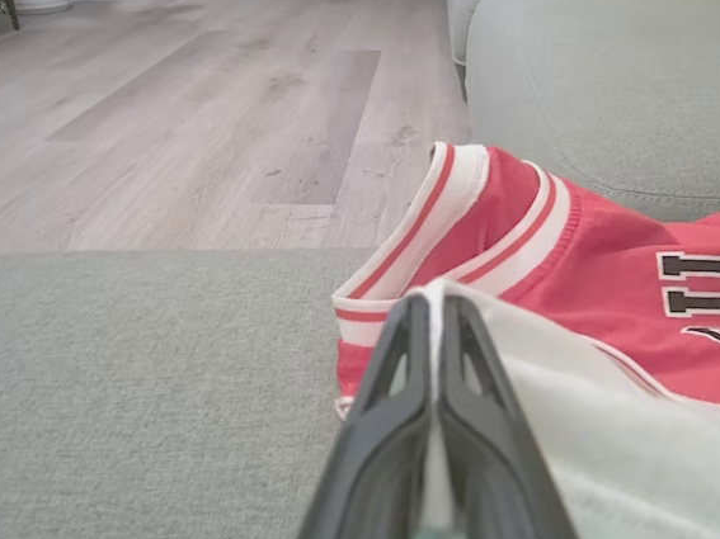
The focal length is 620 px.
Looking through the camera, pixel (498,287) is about 23 cm away.
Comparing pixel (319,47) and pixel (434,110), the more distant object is pixel (319,47).
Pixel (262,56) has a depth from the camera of 213 cm.
